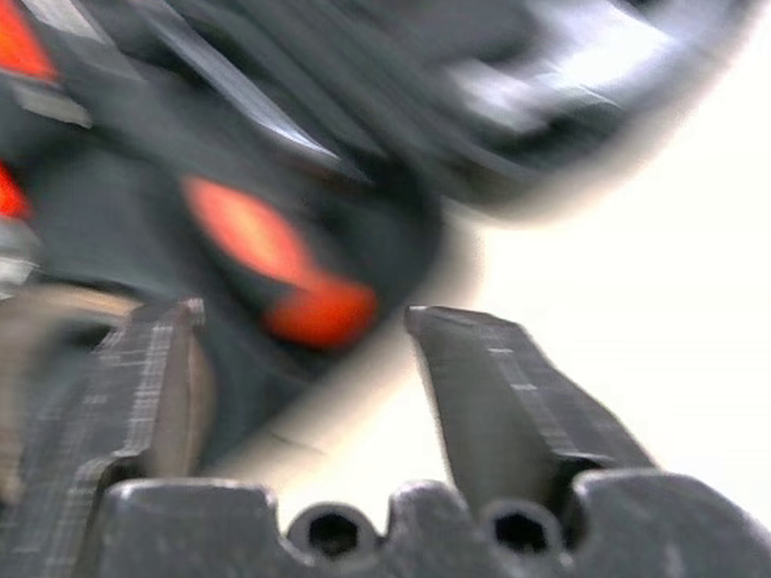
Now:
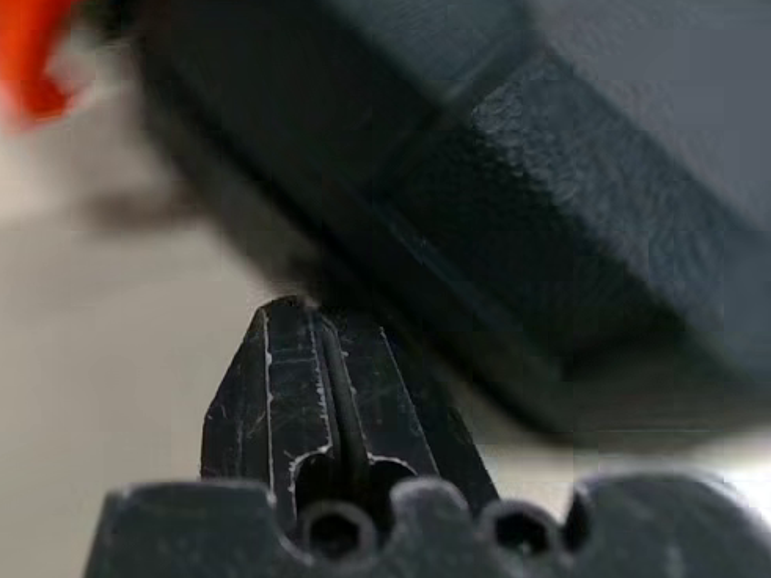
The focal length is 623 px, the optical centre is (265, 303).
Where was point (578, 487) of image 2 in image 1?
on the gripper
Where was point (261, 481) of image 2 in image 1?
on the gripper
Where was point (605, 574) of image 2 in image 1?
on the gripper
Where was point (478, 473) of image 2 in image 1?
on the gripper
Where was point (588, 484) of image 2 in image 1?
on the gripper
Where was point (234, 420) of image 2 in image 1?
on the gripper
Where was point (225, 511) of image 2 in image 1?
on the gripper
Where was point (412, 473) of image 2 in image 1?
on the gripper
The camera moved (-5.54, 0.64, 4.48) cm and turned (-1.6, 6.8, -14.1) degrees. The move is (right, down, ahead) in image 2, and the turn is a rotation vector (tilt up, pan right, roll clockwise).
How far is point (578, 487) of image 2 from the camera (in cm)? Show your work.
In image 1: it moves with the camera, so can't triangulate
Estimated depth: about 5.7 cm
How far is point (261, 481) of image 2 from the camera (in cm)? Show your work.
In image 1: it moves with the camera, so can't triangulate
Estimated depth: about 5.8 cm
